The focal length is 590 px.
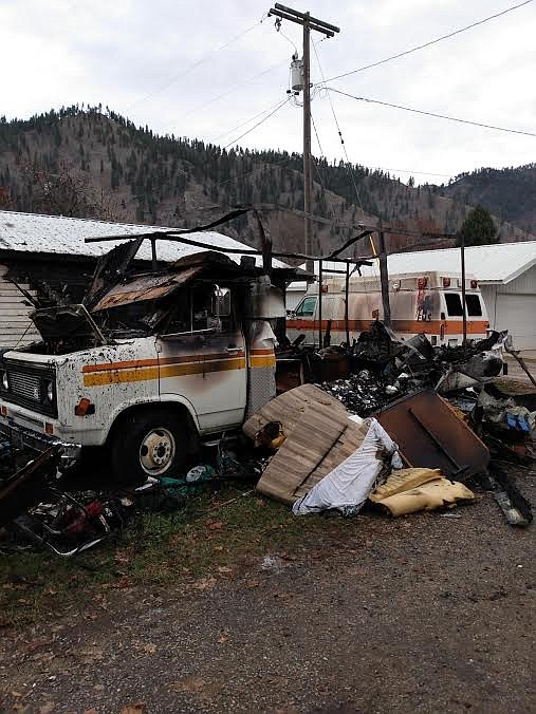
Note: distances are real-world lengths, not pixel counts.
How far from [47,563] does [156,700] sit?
6.30ft

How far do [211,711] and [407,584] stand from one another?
186 centimetres

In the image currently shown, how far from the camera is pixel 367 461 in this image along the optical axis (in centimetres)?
568

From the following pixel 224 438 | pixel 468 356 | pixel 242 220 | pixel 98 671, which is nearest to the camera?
pixel 98 671

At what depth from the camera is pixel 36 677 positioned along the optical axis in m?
3.19

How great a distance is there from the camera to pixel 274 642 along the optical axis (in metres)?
3.49

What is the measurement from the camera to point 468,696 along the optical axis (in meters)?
2.96

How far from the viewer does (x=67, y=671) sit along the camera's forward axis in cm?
324

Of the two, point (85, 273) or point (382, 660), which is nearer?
point (382, 660)

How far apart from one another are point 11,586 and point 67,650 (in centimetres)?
100

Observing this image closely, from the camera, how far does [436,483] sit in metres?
5.95

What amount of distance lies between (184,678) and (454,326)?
10375 mm

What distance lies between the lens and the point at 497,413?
7.57 metres

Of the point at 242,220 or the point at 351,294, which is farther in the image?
the point at 242,220

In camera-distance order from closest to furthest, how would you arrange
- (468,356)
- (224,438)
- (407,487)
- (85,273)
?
(407,487), (224,438), (468,356), (85,273)

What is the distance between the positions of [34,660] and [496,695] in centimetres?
249

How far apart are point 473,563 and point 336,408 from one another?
7.88 ft

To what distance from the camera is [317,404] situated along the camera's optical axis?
6.58 metres

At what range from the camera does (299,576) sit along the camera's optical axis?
14.4ft

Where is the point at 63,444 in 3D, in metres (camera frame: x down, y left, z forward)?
(0.80, 1.87, 5.45)

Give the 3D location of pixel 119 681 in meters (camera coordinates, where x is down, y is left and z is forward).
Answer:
(1.71, 0.78, 3.12)

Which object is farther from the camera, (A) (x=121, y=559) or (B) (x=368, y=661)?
(A) (x=121, y=559)

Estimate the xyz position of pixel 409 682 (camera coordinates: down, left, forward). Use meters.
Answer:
(1.69, -0.73, 3.07)
